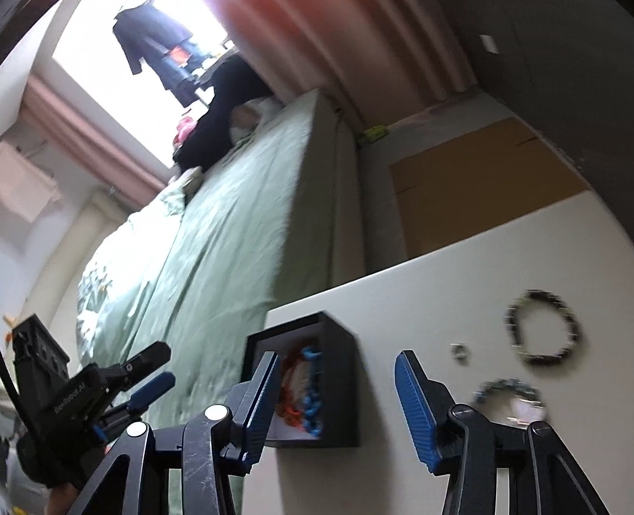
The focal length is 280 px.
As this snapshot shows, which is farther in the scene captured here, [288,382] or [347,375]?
[288,382]

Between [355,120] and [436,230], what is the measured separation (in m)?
0.924

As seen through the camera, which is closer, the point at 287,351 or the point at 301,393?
the point at 301,393

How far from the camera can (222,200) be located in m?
0.944

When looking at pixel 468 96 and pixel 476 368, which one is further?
pixel 468 96

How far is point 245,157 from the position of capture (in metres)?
1.164

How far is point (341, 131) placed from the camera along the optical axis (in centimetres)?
122.8

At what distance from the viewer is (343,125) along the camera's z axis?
1.310 m

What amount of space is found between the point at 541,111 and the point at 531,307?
97.9 centimetres

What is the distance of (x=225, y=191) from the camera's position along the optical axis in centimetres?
99.5

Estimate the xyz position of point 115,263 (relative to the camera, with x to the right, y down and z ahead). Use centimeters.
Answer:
(-86.1, -0.1, 97.7)

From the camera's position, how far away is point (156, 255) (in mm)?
1093

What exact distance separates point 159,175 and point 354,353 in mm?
2101

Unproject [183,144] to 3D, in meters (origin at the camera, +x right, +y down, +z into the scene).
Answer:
(-0.919, -0.793, 1.673)

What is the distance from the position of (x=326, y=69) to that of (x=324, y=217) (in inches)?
40.71

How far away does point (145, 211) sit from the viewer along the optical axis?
135.2 cm

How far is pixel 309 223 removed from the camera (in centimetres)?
61.1
